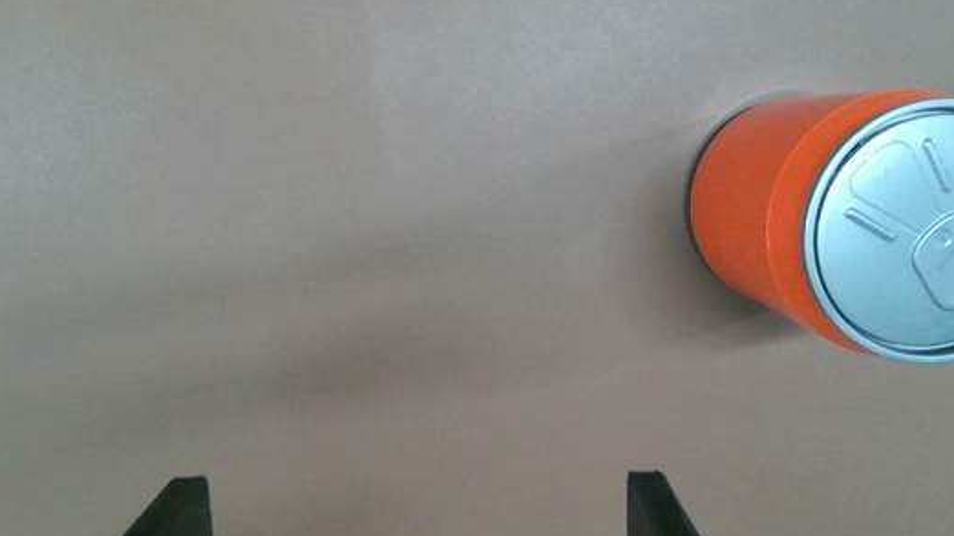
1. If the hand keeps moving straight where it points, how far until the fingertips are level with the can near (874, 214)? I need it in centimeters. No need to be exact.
Approximately 27 cm.
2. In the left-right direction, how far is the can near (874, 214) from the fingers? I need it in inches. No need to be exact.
Probably 10 in right.
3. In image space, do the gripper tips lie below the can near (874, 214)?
Yes.
